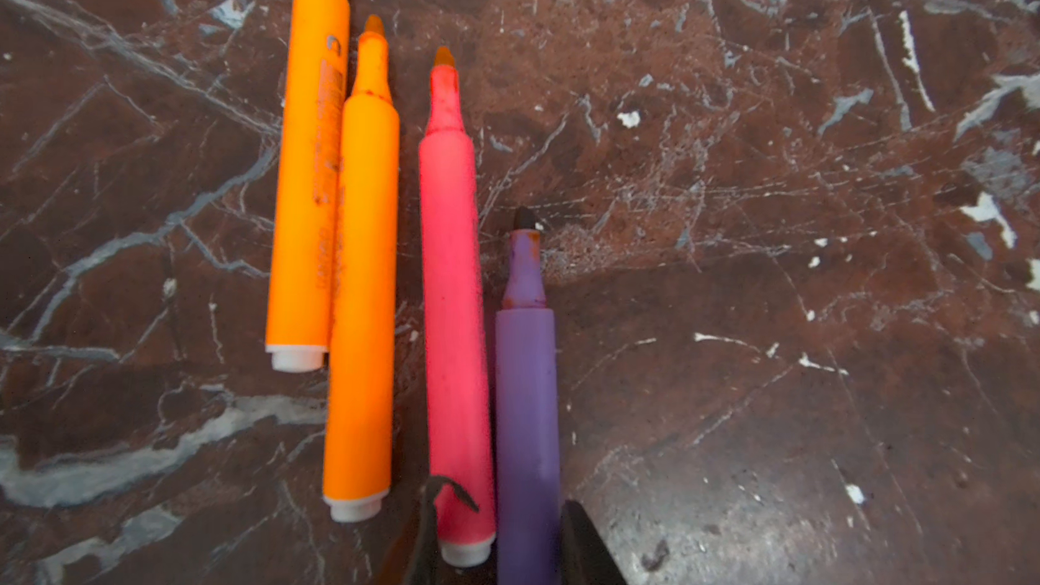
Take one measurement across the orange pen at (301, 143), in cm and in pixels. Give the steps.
True size: about 1.4 cm
Edges: (281, 142), (339, 146)
Apparent size = sqrt((339 - 281)^2 + (146 - 142)^2) = 58 px
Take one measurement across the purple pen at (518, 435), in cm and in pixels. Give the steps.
True size: about 1.5 cm
Edges: (496, 436), (558, 434)
Apparent size = sqrt((558 - 496)^2 + (436 - 434)^2) = 62 px
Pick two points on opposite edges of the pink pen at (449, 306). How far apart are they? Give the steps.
True size: about 1.4 cm
Edges: (425, 308), (482, 305)
Apparent size = sqrt((482 - 425)^2 + (308 - 305)^2) = 57 px
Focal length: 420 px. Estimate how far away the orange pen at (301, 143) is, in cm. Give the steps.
Distance = focal length * true size / apparent size = 420 * 1.4 / 58 = 10.1 cm
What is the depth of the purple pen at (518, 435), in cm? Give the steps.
Distance = focal length * true size / apparent size = 420 * 1.5 / 62 = 10.2 cm
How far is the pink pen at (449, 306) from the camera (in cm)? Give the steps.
Distance = focal length * true size / apparent size = 420 * 1.4 / 57 = 10.3 cm
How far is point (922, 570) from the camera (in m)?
0.109
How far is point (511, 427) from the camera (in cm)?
9.9
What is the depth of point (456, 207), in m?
0.105
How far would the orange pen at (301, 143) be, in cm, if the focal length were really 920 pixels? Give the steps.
Distance = focal length * true size / apparent size = 920 * 1.4 / 58 = 22.2 cm
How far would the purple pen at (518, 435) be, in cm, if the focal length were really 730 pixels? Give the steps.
Distance = focal length * true size / apparent size = 730 * 1.5 / 62 = 17.7 cm
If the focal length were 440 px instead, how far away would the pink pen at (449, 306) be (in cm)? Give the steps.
Distance = focal length * true size / apparent size = 440 * 1.4 / 57 = 10.8 cm
